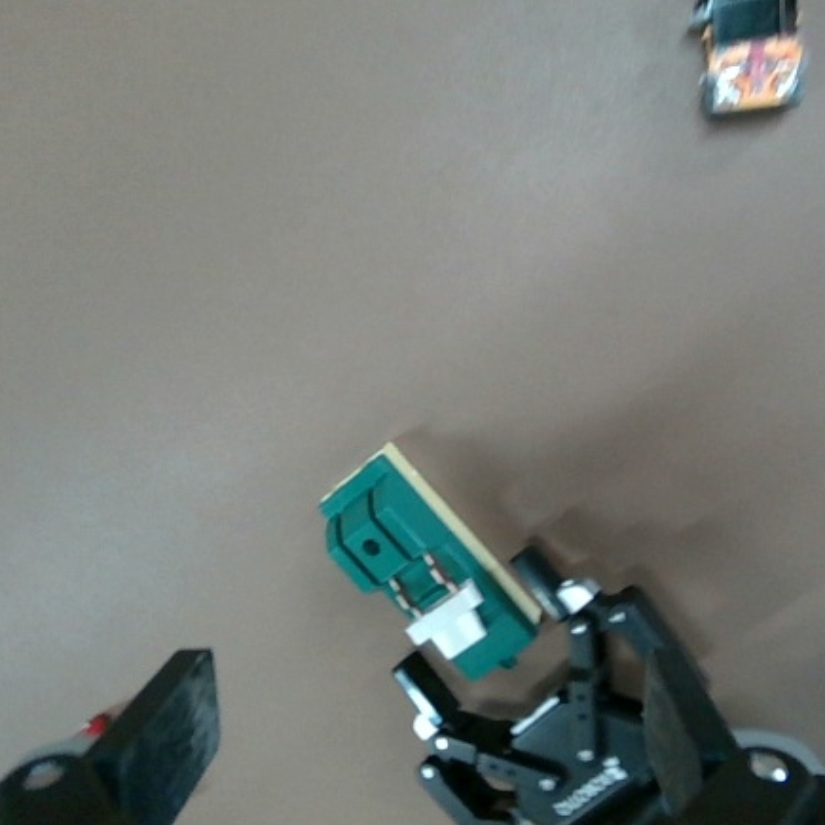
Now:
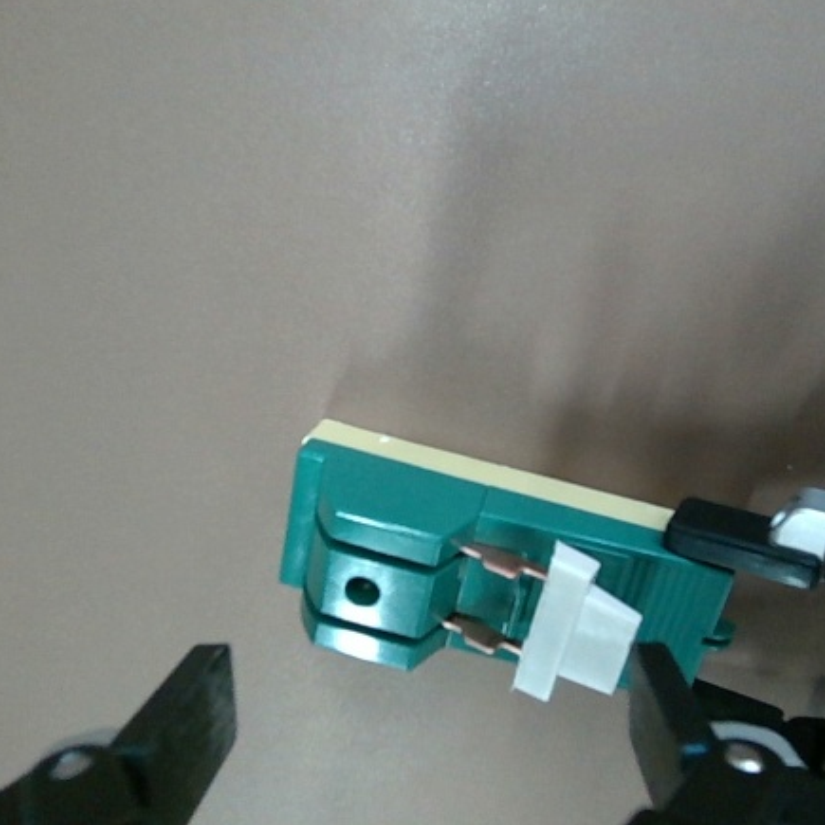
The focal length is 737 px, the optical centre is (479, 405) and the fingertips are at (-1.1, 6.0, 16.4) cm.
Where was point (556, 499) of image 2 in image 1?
[479, 559]
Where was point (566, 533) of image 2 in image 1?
[475, 578]
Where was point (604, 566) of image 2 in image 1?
[484, 602]
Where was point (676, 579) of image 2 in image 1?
[508, 627]
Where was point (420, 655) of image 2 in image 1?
[373, 589]
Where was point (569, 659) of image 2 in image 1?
[440, 634]
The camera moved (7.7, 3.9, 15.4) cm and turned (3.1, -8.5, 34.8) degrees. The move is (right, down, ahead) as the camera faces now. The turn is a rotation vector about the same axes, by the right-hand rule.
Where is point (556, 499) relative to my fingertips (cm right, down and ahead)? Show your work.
Match in image 1: (479, 559)
Lens distortion: small
Corrected for the turn = (479, 559) rotated by (-3.1, 8.5, -34.8) degrees = (687, 541)
Disparity in x = 687 − 556 = 131 px
Pixels from centre = 687 − 479 = 208 px
Depth = (focal length × move right − pixels from centre × move ahead) / disparity = (737 × 7.7 − 208 × 15.4) / 131 = (5674.9 − 3203.2) / 131 = 2471.7 / 131 = 18.9 cm
Right of the camera = (x − centre x) × depth / focal length = (556 − 479) × 18.9 / 737 = 2.0 cm
Down from the camera = (y − centre y) × depth / focal length = (499 − 405) × 18.9 / 737 = 2.4 cm
From the fingertips = (right, down, depth) − fingertips = (2.0, 2.4, 18.9) − (-1.1, 6.0, 16.4) = (3.1, -3.6, 2.5) cm
Is that point where the fingertips would close? no
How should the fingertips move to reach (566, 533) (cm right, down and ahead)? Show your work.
Match in image 1: (475, 578)
Lens distortion: small
Corrected for the turn = (475, 578) rotated by (-3.1, 8.5, -34.8) degrees = (695, 560)
Disparity in x = 695 − 566 = 129 px
Pixels from centre = 695 − 479 = 216 px
Depth = (focal length × move right − pixels from centre × move ahead) / disparity = (737 × 7.7 − 216 × 15.4) / 129 = (5674.9 − 3326.4) / 129 = 2348.5 / 129 = 18.2 cm
Right of the camera = (x − centre x) × depth / focal length = (566 − 479) × 18.2 / 737 = 2.1 cm
Down from the camera = (y − centre y) × depth / focal length = (533 − 405) × 18.2 / 737 = 3.2 cm
From the fingertips = (right, down, depth) − fingertips = (2.1, 3.2, 18.2) − (-1.1, 6.0, 16.4) = (3.2, -2.8, 1.8) cm
Is that point where the fingertips would close? no
